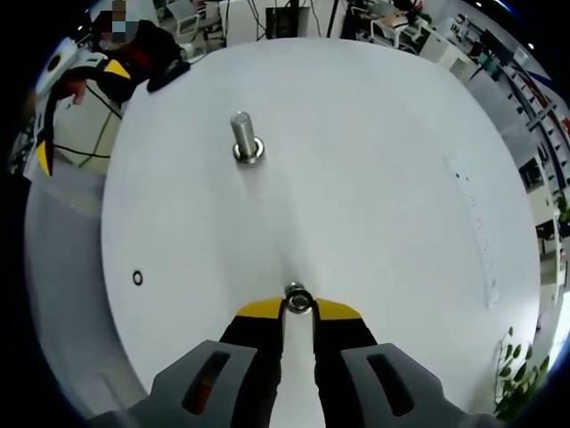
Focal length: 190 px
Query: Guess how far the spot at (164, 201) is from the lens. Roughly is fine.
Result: 0.19 metres
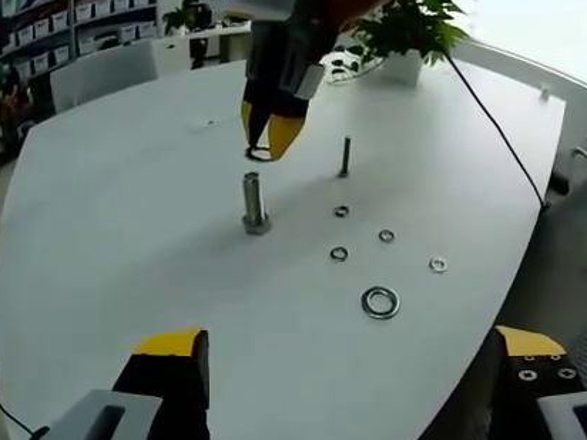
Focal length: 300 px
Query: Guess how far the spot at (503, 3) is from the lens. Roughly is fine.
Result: 1.55 metres
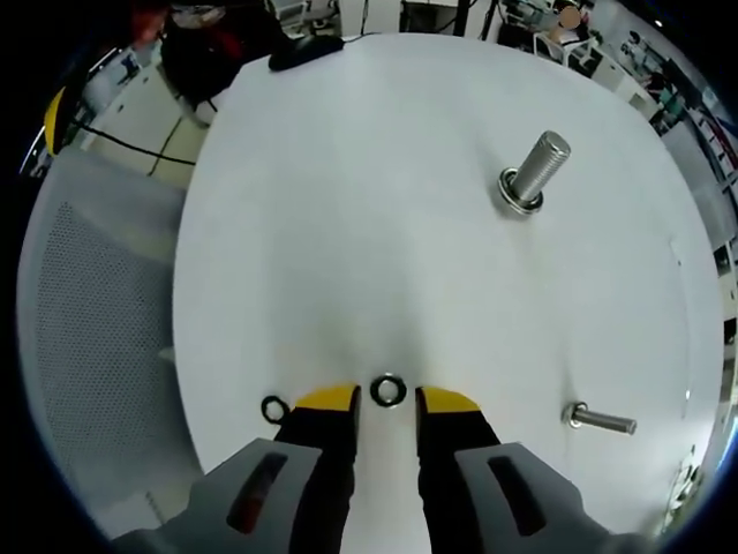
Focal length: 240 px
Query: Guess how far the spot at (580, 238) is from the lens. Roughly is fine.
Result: 0.14 metres
